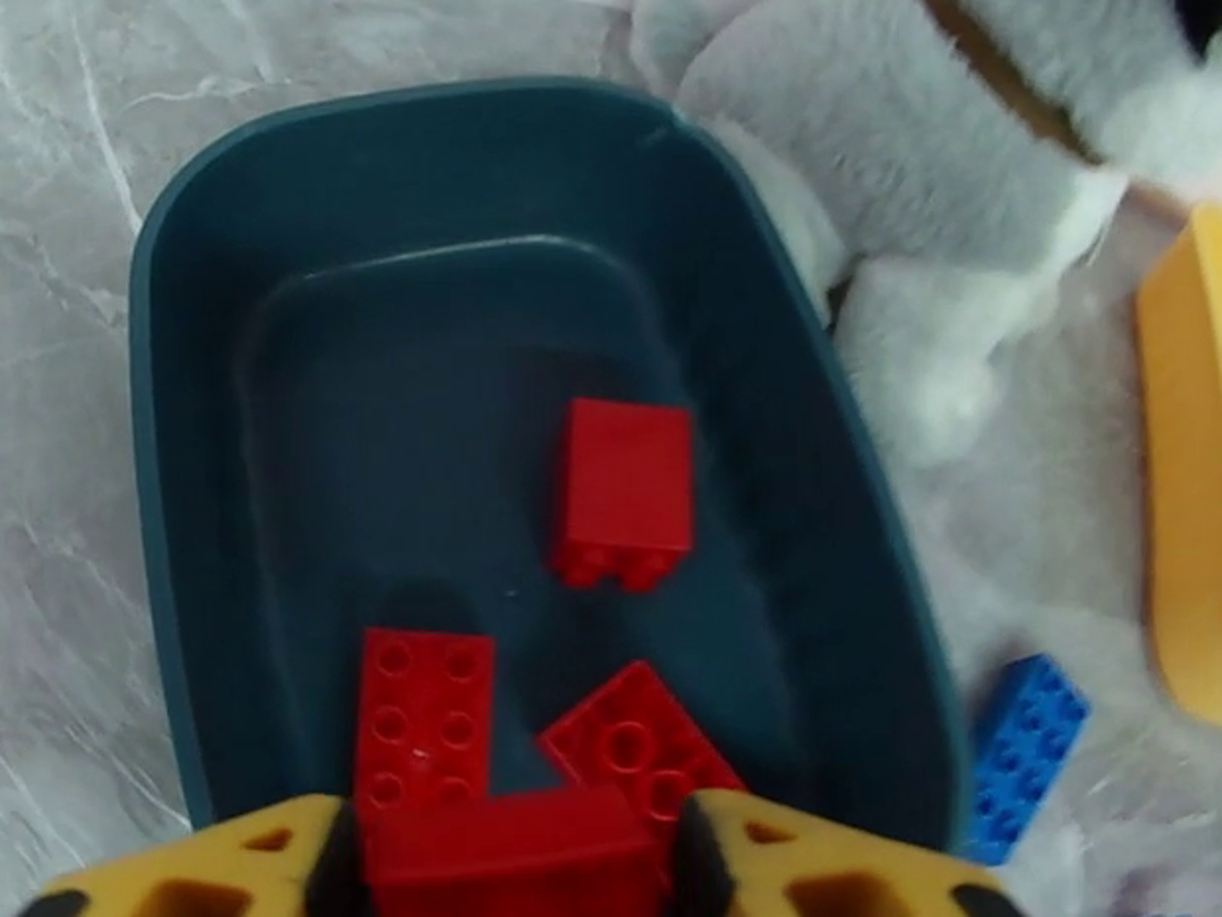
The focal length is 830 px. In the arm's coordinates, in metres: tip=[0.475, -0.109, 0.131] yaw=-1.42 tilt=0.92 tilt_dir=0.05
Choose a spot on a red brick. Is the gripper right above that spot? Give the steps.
Red brick: pixel (506, 888)
Where the gripper would land: (542, 826)
Offset right in the picture ≈ -0.006 m
Offset up in the picture ≈ -0.007 m
Picture right, in the arm's axes = (cos(yaw), sin(yaw)) = (cos(-1.42), sin(-1.42)) = (0.150, -0.989)
Picture up, in the arm's axes = (-sin(yaw), cos(yaw)) = (0.989, 0.150)
Move = offset right × picture right + offset up × picture up = -0.006 × (0.150, -0.989) + (-0.007) × (0.989, 0.150) = (-0.008, 0.005) m
New position = tip + move = (0.475, -0.109) + (-0.008, 0.005) = (0.467, -0.104) m
Length of the move = √((-0.008)² + 0.005²) = 0.009 m
Lined up (within 0.02 m)? 0.009 < 0.02, so yes
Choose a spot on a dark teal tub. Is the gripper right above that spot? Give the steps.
Dark teal tub: pixel (183, 453)
Where the gripper would land: (542, 826)
Offset right in the picture ≈ -0.071 m
Offset up in the picture ≈ 0.076 m
Picture right, in the arm's axes = (cos(yaw), sin(yaw)) = (cos(-1.42), sin(-1.42)) = (0.150, -0.989)
Picture up, in the arm's axes = (-sin(yaw), cos(yaw)) = (0.989, 0.150)
Move = offset right × picture right + offset up × picture up = -0.071 × (0.150, -0.989) + 0.076 × (0.989, 0.150) = (0.065, 0.082) m
New position = tip + move = (0.475, -0.109) + (0.065, 0.082) = (0.540, -0.027) m
Length of the move = √(0.065² + 0.082²) = 0.105 m
Lined up (within 0.02 m)? 0.105 ≥ 0.02, so no
